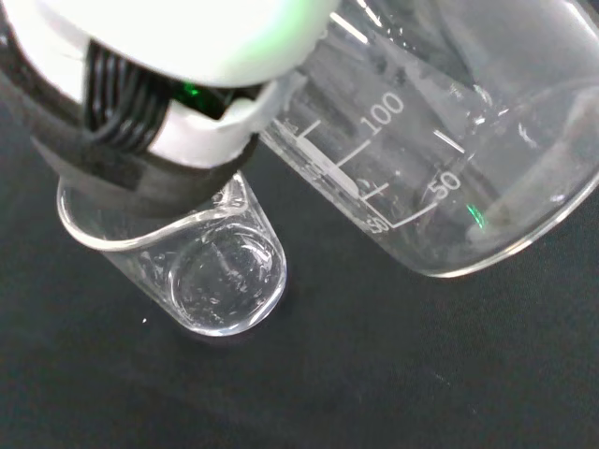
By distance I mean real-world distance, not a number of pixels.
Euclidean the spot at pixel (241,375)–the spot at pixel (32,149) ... 0.222m.
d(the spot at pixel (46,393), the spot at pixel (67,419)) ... 0.020m.
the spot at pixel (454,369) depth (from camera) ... 0.247m.
